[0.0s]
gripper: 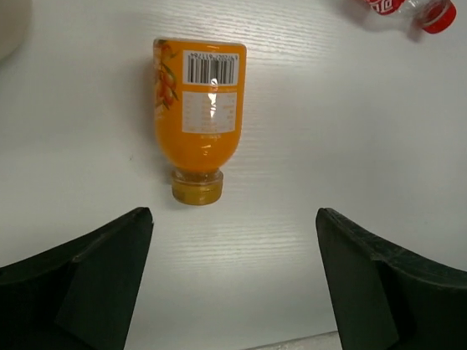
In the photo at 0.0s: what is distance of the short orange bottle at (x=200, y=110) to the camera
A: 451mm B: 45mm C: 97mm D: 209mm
D

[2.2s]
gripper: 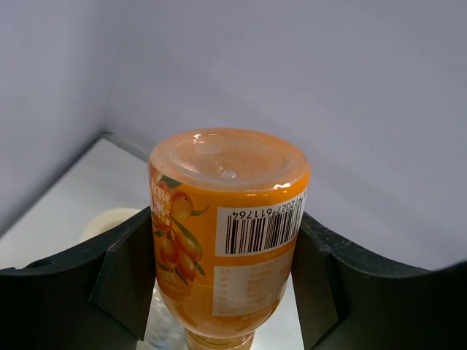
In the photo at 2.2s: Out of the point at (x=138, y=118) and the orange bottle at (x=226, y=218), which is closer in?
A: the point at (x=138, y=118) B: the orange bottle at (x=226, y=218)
B

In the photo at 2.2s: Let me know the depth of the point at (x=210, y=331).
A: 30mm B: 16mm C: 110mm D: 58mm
C

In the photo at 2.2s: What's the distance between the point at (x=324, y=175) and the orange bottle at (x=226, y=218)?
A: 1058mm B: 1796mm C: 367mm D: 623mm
D

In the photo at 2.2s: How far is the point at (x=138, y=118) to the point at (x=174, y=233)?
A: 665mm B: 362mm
A

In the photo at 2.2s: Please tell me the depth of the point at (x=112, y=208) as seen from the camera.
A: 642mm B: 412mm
A

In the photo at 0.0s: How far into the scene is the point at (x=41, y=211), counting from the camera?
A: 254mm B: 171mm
A

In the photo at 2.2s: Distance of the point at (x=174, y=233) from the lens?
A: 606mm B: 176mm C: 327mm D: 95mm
D

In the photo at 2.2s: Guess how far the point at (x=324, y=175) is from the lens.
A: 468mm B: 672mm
B

